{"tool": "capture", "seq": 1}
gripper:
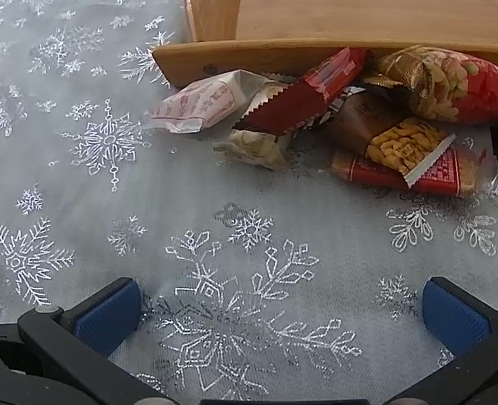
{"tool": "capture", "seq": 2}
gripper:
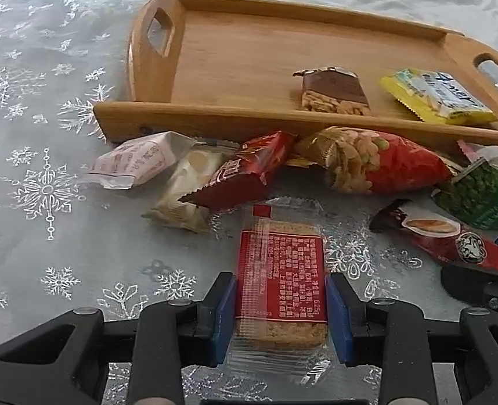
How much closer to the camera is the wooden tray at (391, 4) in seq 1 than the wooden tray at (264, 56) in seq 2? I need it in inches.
2.5 in
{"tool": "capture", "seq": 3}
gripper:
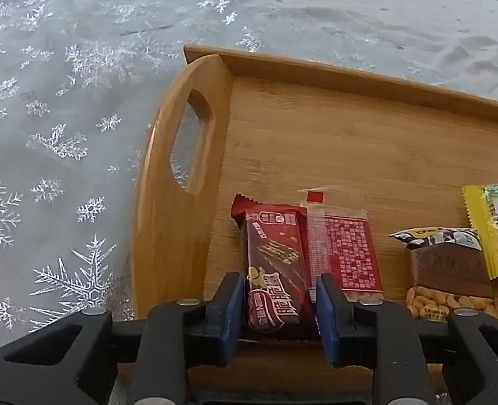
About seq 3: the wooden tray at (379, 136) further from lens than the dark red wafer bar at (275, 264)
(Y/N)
Y
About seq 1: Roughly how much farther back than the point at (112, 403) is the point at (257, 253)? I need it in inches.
~4.0 in
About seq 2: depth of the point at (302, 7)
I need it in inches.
~17.4 in
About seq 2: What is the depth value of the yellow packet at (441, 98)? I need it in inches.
~12.1 in
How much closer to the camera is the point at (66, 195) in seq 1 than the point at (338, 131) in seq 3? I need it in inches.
4.0 in
